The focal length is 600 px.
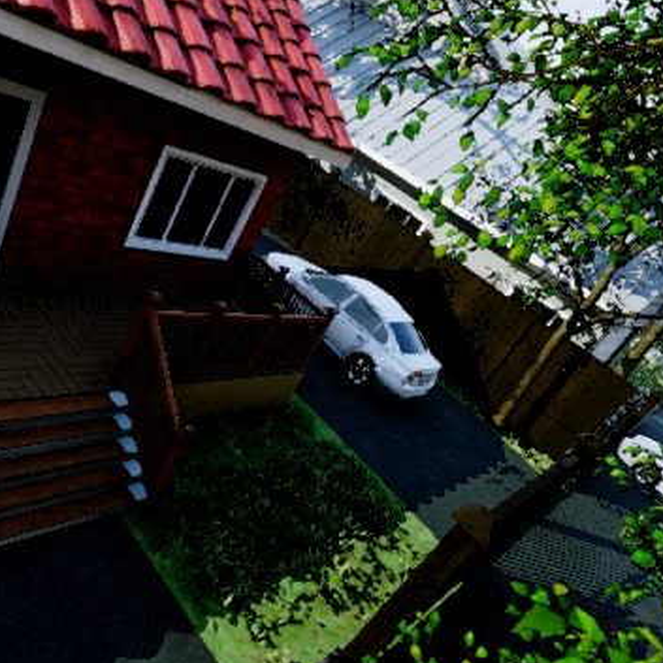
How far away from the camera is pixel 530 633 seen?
1.96 meters

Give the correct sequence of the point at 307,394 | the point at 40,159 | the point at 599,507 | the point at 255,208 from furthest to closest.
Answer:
the point at 599,507
the point at 307,394
the point at 255,208
the point at 40,159

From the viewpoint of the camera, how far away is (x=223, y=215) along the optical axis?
29.2 feet

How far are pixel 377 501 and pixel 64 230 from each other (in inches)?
221

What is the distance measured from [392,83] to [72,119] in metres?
15.6

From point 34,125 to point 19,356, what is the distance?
2.34 metres

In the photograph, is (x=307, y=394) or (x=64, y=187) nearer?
(x=64, y=187)

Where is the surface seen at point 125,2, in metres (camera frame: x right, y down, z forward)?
(-1.96, -3.06, 5.77)

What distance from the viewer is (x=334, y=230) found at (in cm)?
1740

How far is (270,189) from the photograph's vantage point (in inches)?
365

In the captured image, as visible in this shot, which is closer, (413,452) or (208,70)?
(208,70)

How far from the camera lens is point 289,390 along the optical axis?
30.4ft

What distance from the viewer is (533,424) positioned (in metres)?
14.5

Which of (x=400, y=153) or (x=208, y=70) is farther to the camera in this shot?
(x=400, y=153)

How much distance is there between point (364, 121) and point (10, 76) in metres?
14.6

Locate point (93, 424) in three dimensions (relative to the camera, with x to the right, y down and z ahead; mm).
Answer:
(-2436, 954, 5838)

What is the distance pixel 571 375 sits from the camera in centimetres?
1408

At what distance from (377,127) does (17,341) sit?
15.0m

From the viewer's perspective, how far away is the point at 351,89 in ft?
65.4

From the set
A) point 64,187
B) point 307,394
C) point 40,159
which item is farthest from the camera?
point 307,394

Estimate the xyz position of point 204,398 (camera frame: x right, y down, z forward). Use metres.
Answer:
(-1.67, 0.88, 7.62)

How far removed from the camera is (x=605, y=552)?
1174 centimetres

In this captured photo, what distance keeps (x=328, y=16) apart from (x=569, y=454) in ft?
65.1
